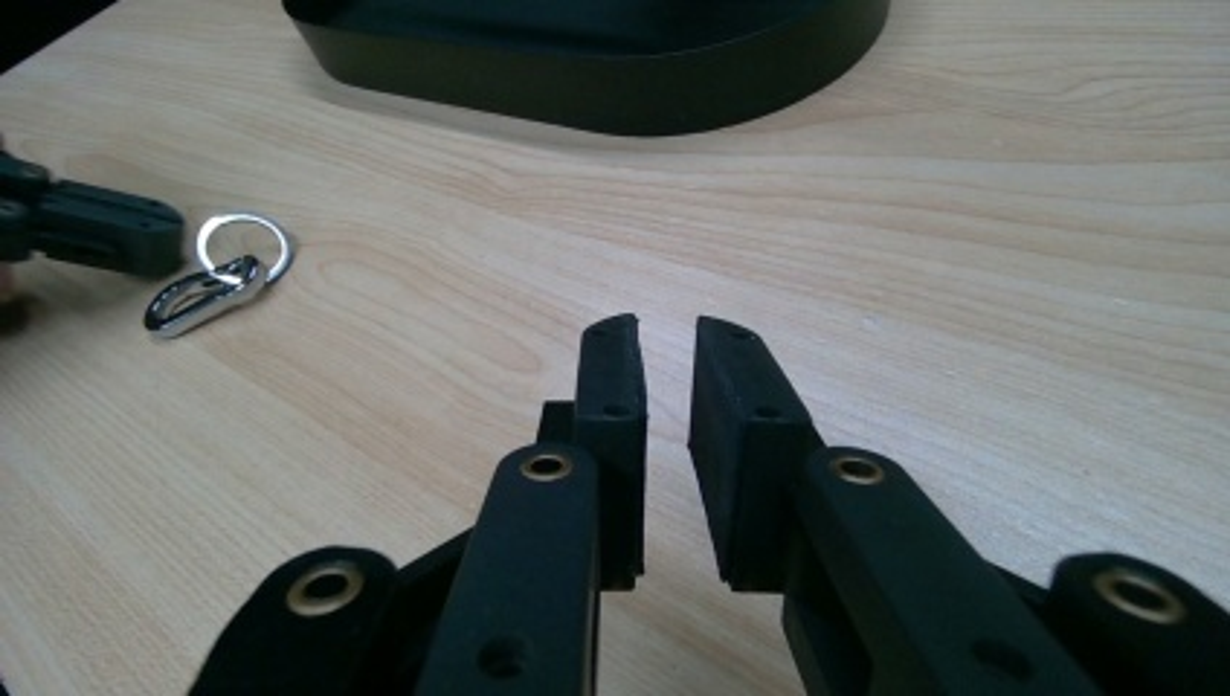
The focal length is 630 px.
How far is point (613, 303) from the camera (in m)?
0.181
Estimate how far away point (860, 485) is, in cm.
7.0
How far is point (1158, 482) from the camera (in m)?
0.122
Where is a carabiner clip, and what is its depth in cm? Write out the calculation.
Position in the image: (207, 294)
Opposite edges: (145, 323), (263, 267)
Size in the image = √((263 − 145)² + (323 − 267)²) = 131 px
Physical size ≈ 4.7 cm
Distance = focal length × physical size / size in the image = 630 × 4.7 / 131 = 22.6 cm
